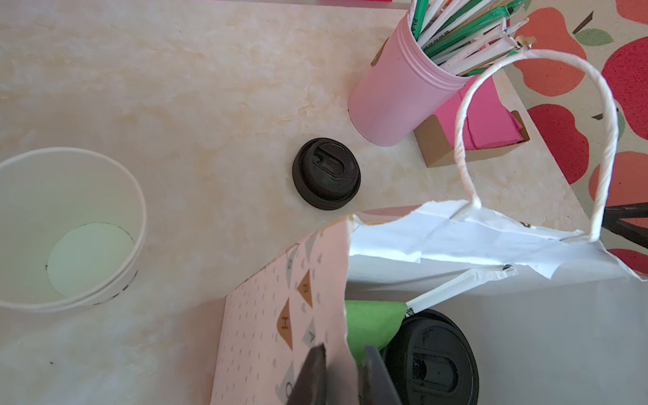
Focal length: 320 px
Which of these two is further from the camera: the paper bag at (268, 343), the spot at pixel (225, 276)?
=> the spot at pixel (225, 276)
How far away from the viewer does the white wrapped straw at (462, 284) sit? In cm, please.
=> 21.5 centimetres
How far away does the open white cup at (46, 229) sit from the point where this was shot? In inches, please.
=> 10.1 inches
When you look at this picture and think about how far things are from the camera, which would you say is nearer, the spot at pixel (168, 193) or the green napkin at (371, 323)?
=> the green napkin at (371, 323)
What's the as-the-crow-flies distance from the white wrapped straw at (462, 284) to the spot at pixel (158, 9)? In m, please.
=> 0.458 metres
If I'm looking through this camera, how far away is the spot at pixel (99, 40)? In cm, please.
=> 36.8 centimetres
